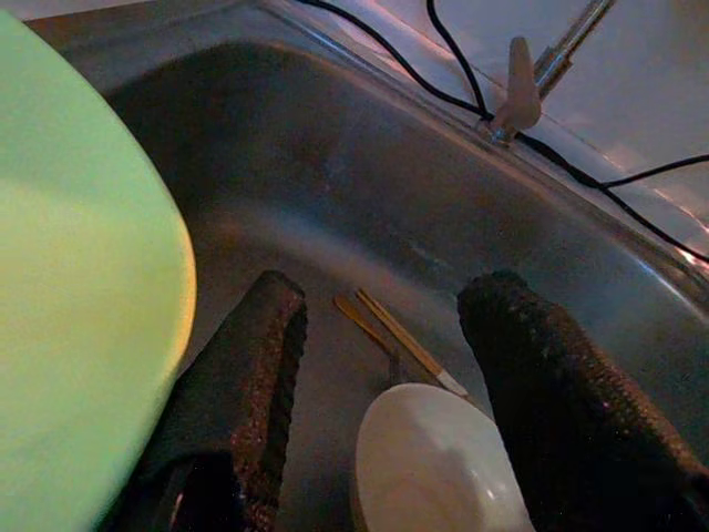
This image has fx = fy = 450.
What's the depth of pixel (166, 259) in this frame, in cm? Leave out the unit. Answer: 8.1
whats closer to the camera pixel (627, 359) or pixel (284, 111) Answer: pixel (284, 111)
whats closer to the camera pixel (382, 99) or pixel (620, 226) Answer: pixel (382, 99)
the camera and pixel (69, 375) more than 16 centimetres apart? Answer: No.
From the camera, how far is pixel (261, 122), in cm? Leave out the unit. Answer: 34.7
How far is pixel (382, 99) to pixel (620, 226), in cm? Leave out the unit. Answer: 27.4
How far apart, point to point, are pixel (627, 359) and pixel (284, 111), in cm? Leave out the unit. Answer: 38.9
